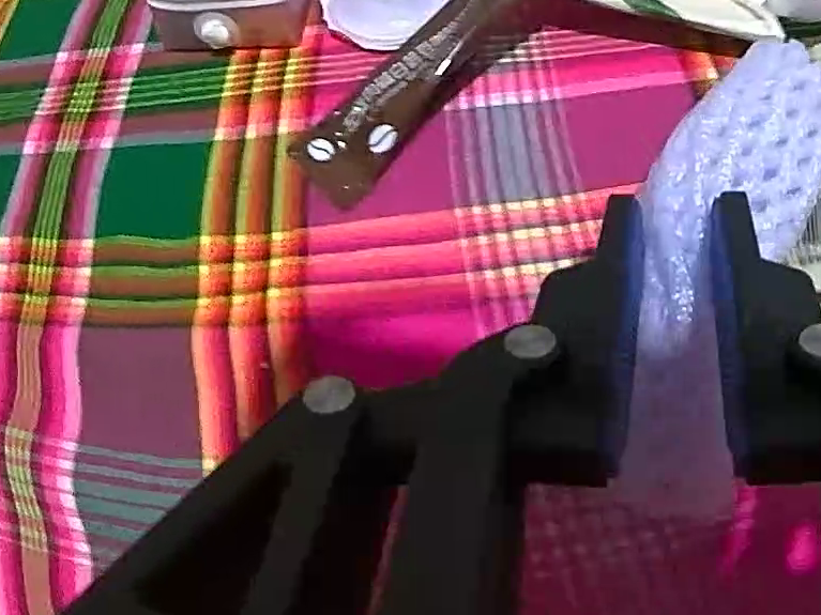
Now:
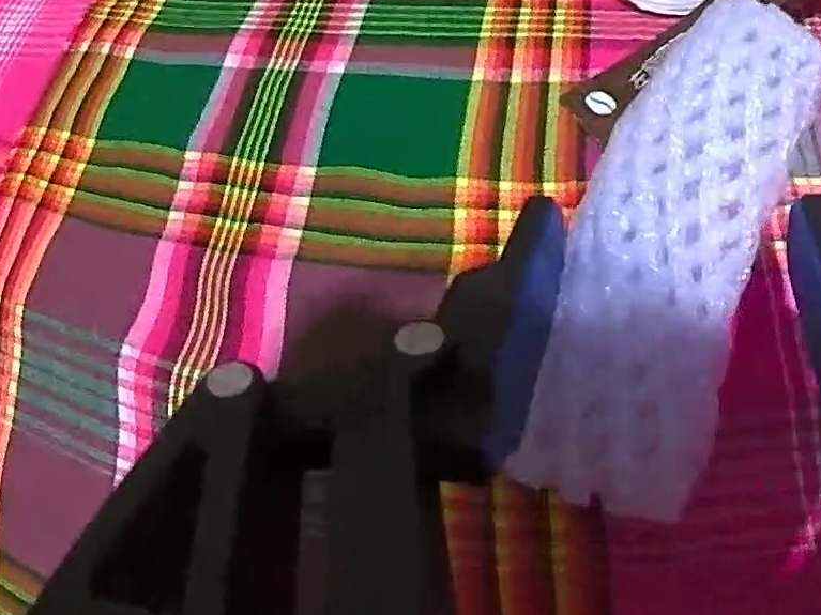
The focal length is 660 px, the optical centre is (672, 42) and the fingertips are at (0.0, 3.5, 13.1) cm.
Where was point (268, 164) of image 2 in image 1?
[59, 241]
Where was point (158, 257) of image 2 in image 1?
out of view
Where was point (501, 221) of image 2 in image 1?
[236, 273]
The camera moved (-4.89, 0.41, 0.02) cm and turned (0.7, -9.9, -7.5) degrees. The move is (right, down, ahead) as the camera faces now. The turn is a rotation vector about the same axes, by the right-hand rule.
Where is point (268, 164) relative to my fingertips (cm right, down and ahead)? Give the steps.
Match in image 1: (59, 241)
Lens distortion: too large to triangulate
Depth ≈ 13.9 cm
Right of the camera ≈ -10.0 cm
Down from the camera ≈ 3.0 cm
Offset = (right, down, depth) − fingertips = (-10.0, 3.0, 13.9) − (0.0, 3.5, 13.1) = (-10.0, -0.5, 0.8) cm
If I closed now, would that point be between the fingertips? no
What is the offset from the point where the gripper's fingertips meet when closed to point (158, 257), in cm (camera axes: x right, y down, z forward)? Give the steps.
Match in image 1: out of view, so can't triangulate
Depth ≈ 11.4 cm
Right of the camera ≈ -12.1 cm
Down from the camera ≈ 5.1 cm
Offset = (right, down, depth) − fingertips = (-12.1, 5.1, 11.4) − (0.0, 3.5, 13.1) = (-12.1, 1.6, -1.7) cm
If I closed now, would that point be between the fingertips? no
